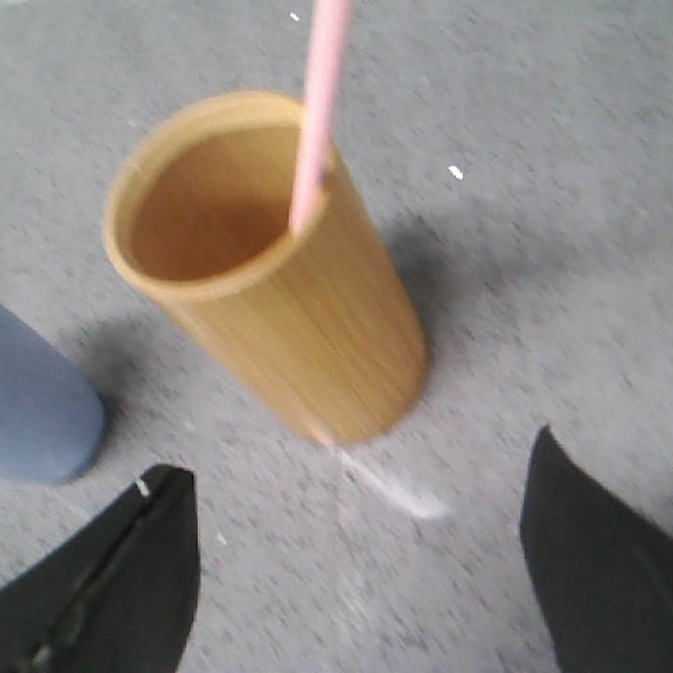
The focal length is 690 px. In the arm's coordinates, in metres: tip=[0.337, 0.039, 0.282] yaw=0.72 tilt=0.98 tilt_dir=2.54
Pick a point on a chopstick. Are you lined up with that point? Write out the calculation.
Chopstick: at (320, 104)
Spot straight below the gripper: (530, 649)
Offset right in the image ≈ -0.009 m
Offset up in the image ≈ 0.111 m
Image right, in the arm's axes = (cos(yaw), sin(yaw)) = (cos(0.72), sin(0.72)) = (0.752, 0.659)
Image up, in the arm's axes = (-sin(yaw), cos(yaw)) = (-0.659, 0.752)
Move = offset right * image right + offset up * image up = -0.009 * (0.752, 0.659) + 0.111 * (-0.659, 0.752) = (-0.080, 0.078) m
Goal = tip + move = (0.337, 0.039) + (-0.080, 0.078) = (0.257, 0.117) m
Length of the move = sqrt((-0.080)^2 + 0.078^2) = 0.112 m
Lined up (within 0.02 m)? 0.112 >= 0.02, so no
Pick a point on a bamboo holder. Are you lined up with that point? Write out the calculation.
Bamboo holder: at (265, 262)
Spot straight below the gripper: (530, 649)
Offset right in the image ≈ -0.039 m
Offset up in the image ≈ 0.087 m
Image right, in the arm's axes = (cos(yaw), sin(yaw)) = (cos(0.72), sin(0.72)) = (0.752, 0.659)
Image up, in the arm's axes = (-sin(yaw), cos(yaw)) = (-0.659, 0.752)
Move = offset right * image right + offset up * image up = -0.039 * (0.752, 0.659) + 0.087 * (-0.659, 0.752) = (-0.087, 0.040) m
Goal = tip + move = (0.337, 0.039) + (-0.087, 0.040) = (0.250, 0.079) m
Length of the move = sqrt((-0.087)^2 + 0.040^2) = 0.096 m
Lined up (within 0.02 m)? 0.096 >= 0.02, so no
